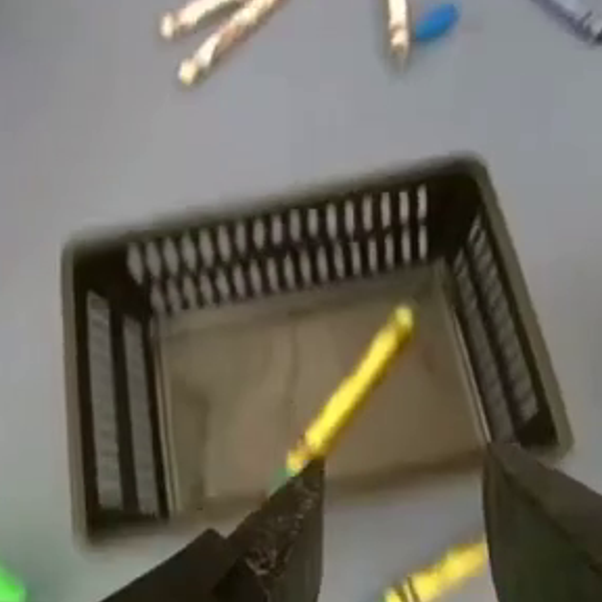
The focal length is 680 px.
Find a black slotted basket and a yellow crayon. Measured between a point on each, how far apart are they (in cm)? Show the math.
Black slotted basket: pixel (228, 302), depth ~ 28.8 cm
Yellow crayon: pixel (387, 343), depth ~ 27.2 cm
Gap in the image plane ~ 6.8 cm
Depth gap = 28.8 - 27.2 = 1.6 cm
Straight-line distance = sqrt(gap in the image plane**2 + depth gap**2) = sqrt(6.8**2 + 1.6**2) = 7.0 cm
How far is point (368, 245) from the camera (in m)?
0.268
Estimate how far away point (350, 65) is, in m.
0.328
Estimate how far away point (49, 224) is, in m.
0.315
